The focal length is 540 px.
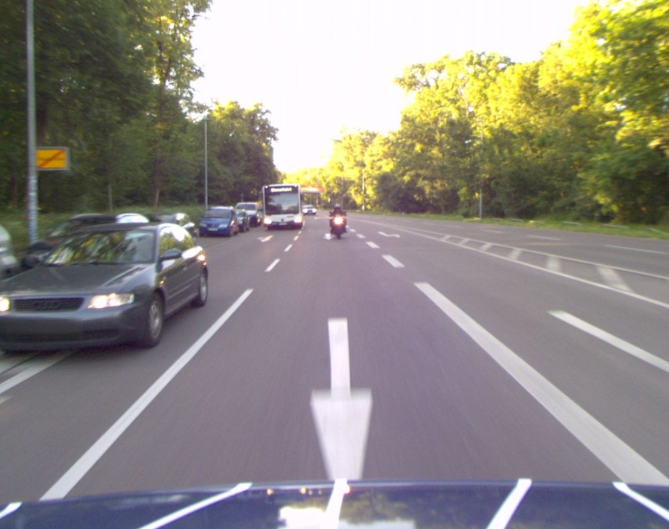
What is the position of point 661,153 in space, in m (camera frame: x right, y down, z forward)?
(17.07, -5.80, 27.55)

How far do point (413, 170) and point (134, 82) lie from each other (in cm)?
4902

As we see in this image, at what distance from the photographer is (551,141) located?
3848 cm

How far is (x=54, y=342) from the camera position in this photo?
5449mm

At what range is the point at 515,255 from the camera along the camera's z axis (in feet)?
53.7

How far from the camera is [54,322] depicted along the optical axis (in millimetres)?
5631

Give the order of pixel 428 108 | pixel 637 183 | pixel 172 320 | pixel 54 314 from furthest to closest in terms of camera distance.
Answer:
pixel 428 108
pixel 637 183
pixel 172 320
pixel 54 314

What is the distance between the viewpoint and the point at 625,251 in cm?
1652

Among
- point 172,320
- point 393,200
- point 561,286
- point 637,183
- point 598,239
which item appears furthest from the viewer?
point 393,200

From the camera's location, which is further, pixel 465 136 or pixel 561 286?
pixel 465 136

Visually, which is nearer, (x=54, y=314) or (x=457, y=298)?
(x=54, y=314)

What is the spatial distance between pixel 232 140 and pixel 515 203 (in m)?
30.8

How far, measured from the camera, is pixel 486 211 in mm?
49885

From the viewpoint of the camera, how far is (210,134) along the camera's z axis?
178 feet

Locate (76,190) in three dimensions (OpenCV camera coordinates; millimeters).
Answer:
(-14051, -4162, 29744)

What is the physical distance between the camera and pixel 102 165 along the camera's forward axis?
31661mm

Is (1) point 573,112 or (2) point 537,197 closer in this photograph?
(2) point 537,197

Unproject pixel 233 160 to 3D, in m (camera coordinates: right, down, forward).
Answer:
(-10.54, -11.19, 56.88)

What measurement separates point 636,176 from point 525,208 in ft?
41.8

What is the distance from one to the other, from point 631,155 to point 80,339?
92.3ft

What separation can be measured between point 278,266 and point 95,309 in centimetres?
950

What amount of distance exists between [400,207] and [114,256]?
68110 mm

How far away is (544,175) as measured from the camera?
129ft
